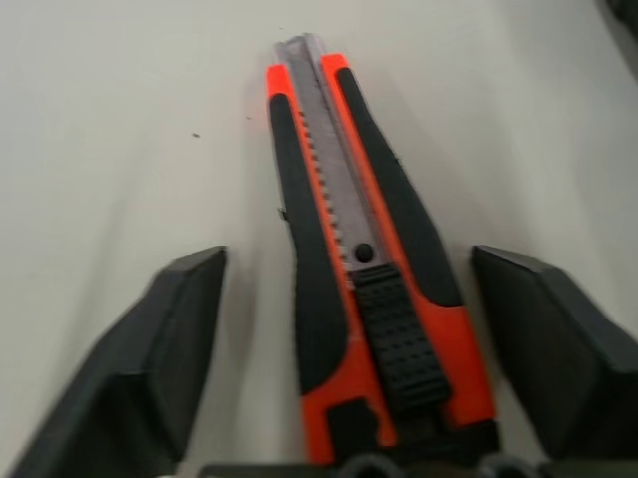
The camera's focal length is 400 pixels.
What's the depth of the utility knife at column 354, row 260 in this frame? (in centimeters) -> 9.0 cm
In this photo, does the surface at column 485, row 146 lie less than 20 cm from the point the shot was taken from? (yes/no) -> yes
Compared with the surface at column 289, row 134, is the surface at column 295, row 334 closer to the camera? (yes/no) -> yes
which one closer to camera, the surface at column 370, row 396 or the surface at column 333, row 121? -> the surface at column 370, row 396
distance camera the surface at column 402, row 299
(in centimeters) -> 8.0 cm
